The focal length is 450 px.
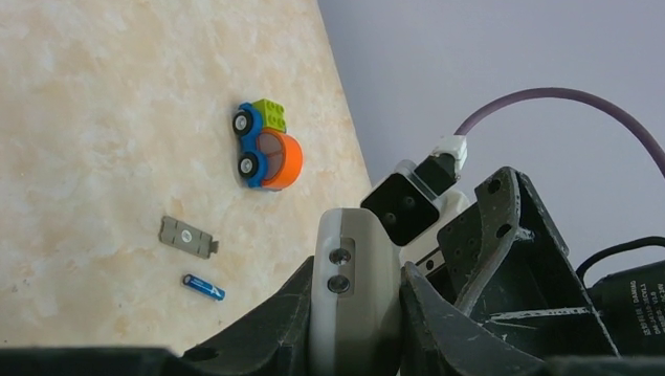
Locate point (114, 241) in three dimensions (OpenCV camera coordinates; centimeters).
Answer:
(-16.6, 4.1, 35.4)

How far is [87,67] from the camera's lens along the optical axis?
370 millimetres

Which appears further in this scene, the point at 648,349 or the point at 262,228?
the point at 262,228

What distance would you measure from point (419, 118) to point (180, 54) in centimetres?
45.2

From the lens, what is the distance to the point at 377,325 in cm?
9.8

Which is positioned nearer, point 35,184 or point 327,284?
point 327,284

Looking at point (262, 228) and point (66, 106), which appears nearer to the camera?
point (66, 106)

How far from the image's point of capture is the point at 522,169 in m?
0.74

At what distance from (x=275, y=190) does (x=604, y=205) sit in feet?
1.73

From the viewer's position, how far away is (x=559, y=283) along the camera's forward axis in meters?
0.18

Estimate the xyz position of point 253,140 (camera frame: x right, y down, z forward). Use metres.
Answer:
(-0.084, -0.050, 0.500)

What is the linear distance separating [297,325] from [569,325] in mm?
137

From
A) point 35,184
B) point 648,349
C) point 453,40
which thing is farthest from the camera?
point 453,40

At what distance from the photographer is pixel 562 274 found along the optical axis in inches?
7.29

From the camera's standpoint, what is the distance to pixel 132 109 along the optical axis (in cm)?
39.7

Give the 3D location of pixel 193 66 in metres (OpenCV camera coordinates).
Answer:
(-0.141, -0.123, 0.474)

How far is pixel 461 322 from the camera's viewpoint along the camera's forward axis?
90 mm

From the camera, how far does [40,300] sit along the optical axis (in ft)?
0.98

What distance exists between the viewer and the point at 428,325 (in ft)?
0.29

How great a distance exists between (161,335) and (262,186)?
7.40 inches

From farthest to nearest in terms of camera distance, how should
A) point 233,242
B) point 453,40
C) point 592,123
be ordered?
point 453,40, point 592,123, point 233,242

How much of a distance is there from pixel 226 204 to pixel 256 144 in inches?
2.99

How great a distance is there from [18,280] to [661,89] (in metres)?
0.78
